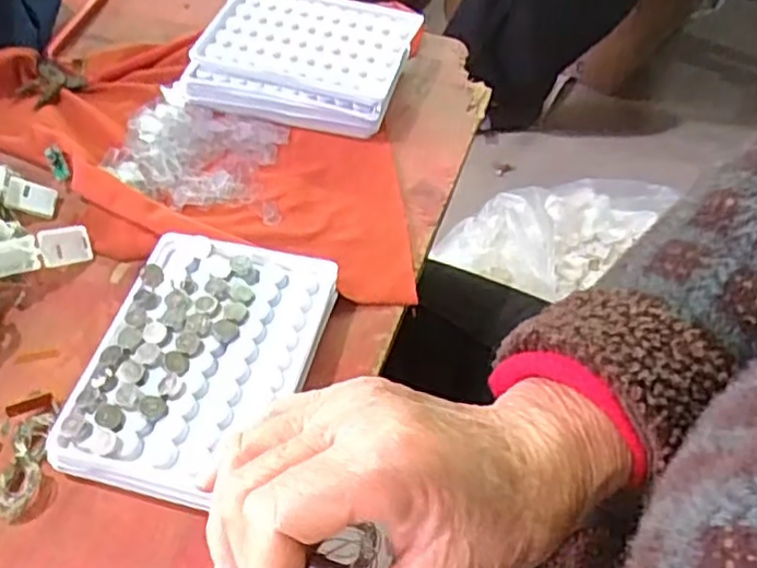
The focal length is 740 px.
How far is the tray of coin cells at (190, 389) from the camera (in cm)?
34.5
